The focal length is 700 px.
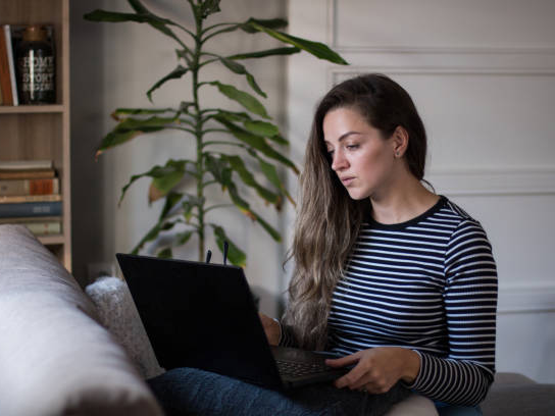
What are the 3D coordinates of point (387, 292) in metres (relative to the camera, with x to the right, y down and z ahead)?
(0.23, 0.18, 1.47)

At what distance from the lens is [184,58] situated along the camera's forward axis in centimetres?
257

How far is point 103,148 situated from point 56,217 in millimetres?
288

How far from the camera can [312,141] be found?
1615mm

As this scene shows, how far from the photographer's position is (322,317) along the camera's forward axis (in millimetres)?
1554

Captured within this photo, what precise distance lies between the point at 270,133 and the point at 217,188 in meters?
0.50

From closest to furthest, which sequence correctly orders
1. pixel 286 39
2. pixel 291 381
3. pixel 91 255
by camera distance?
pixel 291 381 → pixel 286 39 → pixel 91 255

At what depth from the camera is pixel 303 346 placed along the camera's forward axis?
1.58 m

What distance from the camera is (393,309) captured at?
1449 mm

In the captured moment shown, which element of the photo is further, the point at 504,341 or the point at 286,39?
the point at 504,341

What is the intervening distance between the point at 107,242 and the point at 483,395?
1.73 m

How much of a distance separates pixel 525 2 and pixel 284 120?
1.07 metres

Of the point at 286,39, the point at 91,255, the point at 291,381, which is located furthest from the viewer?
the point at 91,255

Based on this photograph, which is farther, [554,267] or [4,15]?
[554,267]

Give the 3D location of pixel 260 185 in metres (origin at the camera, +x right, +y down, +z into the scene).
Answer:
(-0.07, -0.09, 2.78)

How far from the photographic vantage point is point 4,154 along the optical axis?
2520mm

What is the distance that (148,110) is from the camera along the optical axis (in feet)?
8.14

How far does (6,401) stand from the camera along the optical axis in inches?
28.4

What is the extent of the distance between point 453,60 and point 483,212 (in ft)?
2.02

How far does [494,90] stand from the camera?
2.79 metres

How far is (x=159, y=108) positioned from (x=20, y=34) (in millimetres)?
555

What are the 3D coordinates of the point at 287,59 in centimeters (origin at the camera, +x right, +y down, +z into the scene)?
(4, -57, 270)

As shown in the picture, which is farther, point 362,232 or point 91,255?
point 91,255
